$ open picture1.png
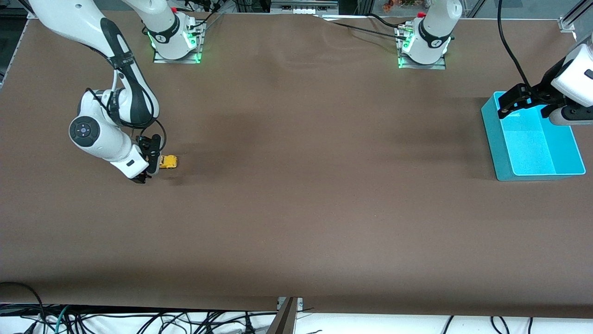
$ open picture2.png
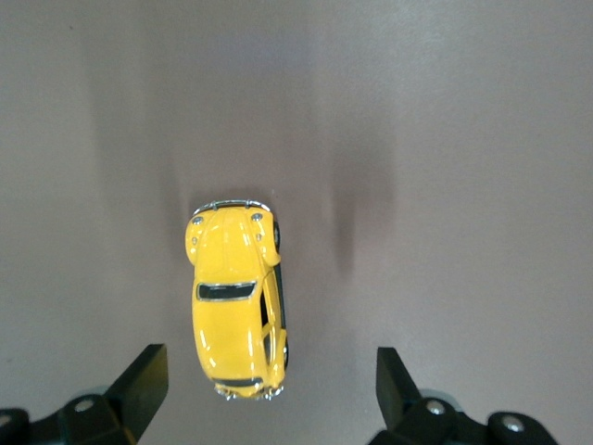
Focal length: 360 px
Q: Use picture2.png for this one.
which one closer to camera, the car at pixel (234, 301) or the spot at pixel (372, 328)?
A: It looks like the car at pixel (234, 301) is nearer.
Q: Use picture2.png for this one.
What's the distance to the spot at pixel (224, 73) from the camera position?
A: About 0.175m from the camera.
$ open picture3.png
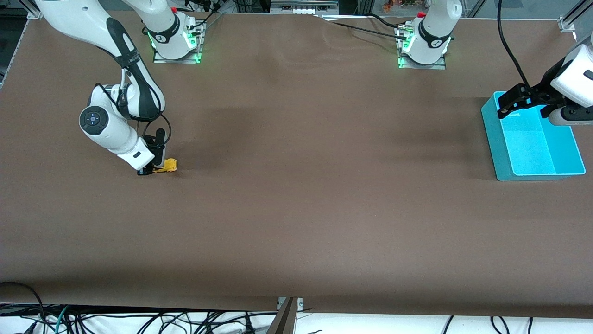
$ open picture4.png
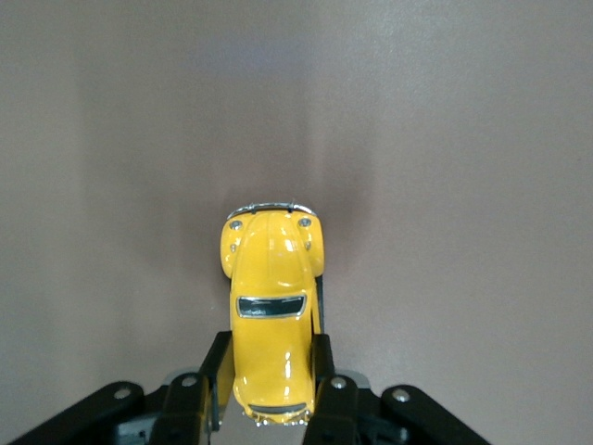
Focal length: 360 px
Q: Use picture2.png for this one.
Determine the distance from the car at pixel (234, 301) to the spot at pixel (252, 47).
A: Looks like 0.120m.
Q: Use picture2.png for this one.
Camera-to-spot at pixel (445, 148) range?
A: I'd say 0.172m.
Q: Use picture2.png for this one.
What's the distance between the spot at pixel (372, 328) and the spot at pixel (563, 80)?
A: Best guess: 0.150m.
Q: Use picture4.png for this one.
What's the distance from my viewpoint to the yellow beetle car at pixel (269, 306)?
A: It's about 0.145m away.
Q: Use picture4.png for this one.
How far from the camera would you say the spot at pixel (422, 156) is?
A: The spot at pixel (422, 156) sits about 0.160m away.
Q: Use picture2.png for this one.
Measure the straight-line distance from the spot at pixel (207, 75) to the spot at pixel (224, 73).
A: ~0.009m
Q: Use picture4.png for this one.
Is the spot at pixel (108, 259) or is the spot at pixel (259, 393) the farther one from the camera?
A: The spot at pixel (108, 259) sits farther back.
